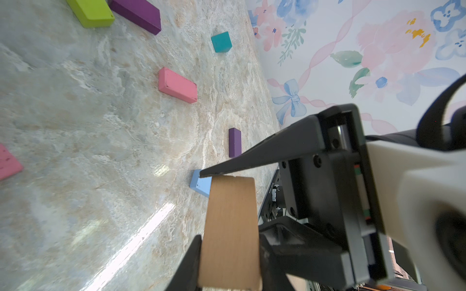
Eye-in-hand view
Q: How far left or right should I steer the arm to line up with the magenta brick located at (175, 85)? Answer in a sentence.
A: The TCP must translate sideways to align with the magenta brick located at (175, 85), by 7.7 centimeters to the left.
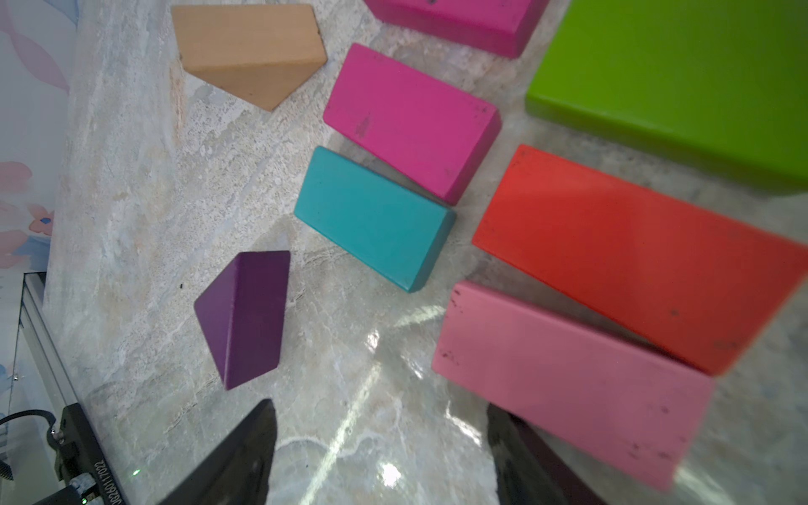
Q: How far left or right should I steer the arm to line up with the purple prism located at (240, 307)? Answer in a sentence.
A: The TCP must translate sideways to align with the purple prism located at (240, 307), by 6.4 centimeters to the left.
